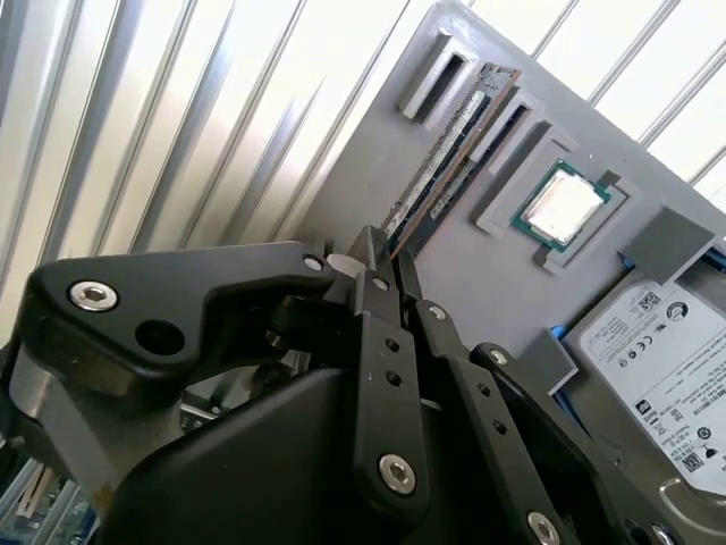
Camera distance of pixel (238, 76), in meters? 0.203 meters.
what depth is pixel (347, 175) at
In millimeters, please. 223 millimeters.
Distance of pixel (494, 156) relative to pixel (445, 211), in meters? 0.033 meters.
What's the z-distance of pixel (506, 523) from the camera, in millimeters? 63 millimeters.
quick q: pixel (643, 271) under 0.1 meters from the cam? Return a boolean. False
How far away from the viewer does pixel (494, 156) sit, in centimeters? 19.6 centimeters.
